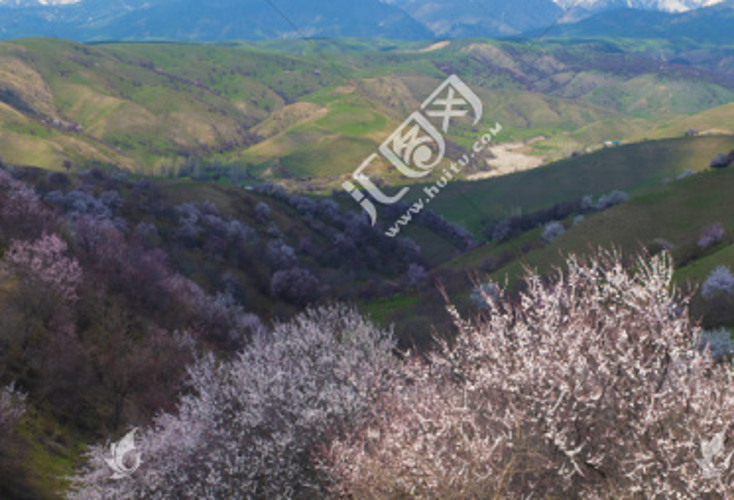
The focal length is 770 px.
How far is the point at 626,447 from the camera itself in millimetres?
19726

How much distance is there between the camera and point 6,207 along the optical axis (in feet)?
270

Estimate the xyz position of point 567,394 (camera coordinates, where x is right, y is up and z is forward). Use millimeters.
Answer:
(5162, -3568, 19826)

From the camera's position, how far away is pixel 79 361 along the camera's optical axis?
6605cm

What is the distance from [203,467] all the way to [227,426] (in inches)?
84.4

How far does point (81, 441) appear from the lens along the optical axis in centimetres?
6285

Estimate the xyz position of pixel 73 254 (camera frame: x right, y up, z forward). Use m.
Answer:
(-29.51, -0.01, 81.85)

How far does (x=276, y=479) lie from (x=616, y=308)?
20.1 m

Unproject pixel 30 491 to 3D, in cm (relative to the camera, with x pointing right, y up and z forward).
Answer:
(-2106, -1488, 5307)

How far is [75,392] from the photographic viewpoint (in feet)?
215

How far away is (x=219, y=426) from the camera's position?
37.6 m

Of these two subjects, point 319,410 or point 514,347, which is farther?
point 319,410

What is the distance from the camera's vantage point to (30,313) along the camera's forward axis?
66947mm

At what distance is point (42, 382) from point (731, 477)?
56504 mm

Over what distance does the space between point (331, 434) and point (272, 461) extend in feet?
9.31

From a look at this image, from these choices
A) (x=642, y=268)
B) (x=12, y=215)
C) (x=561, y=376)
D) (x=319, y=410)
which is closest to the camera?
(x=561, y=376)

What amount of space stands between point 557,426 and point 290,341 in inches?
994

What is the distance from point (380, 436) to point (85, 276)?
6061 cm

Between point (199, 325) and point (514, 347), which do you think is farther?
point (199, 325)

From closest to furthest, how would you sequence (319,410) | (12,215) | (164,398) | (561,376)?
(561,376) → (319,410) → (164,398) → (12,215)

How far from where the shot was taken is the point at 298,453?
3653 cm

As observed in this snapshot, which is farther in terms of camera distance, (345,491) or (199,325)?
(199,325)

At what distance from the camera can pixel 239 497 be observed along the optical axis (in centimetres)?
3538
